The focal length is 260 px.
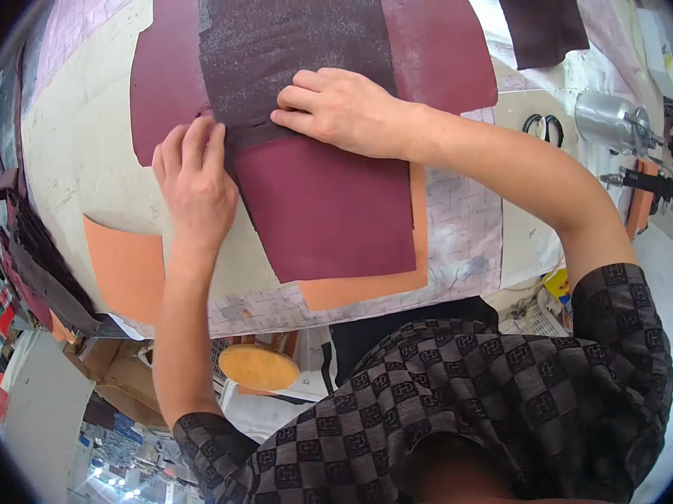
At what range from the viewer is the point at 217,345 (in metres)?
1.527

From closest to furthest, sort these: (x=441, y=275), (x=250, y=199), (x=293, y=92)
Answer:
(x=293, y=92), (x=250, y=199), (x=441, y=275)

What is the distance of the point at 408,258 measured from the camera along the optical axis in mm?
381

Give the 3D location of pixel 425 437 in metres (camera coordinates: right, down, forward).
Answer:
(0.070, 0.151, 0.160)

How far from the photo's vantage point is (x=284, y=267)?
15.56 inches

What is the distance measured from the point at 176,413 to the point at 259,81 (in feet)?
1.376

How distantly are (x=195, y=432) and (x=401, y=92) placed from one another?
47.8 cm

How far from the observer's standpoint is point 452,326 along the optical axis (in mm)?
435

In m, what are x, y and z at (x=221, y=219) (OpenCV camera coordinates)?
(-0.127, -0.036, 0.263)

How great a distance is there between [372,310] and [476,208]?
0.253 metres

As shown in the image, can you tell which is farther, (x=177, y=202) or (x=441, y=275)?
(x=441, y=275)

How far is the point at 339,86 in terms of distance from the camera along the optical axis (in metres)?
0.212

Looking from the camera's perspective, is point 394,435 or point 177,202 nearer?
point 394,435

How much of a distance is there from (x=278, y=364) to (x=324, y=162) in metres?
0.708

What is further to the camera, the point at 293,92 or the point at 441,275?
the point at 441,275

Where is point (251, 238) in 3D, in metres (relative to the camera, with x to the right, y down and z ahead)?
(-0.125, -0.020, 0.368)

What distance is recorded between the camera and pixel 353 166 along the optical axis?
0.313m

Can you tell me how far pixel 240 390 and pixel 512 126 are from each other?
1397mm

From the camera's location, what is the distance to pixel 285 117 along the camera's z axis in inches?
10.01

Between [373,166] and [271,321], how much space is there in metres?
0.327

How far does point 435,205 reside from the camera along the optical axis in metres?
0.363

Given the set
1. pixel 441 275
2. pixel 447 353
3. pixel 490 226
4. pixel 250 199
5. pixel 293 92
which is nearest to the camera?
pixel 293 92

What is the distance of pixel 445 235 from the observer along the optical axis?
387 millimetres
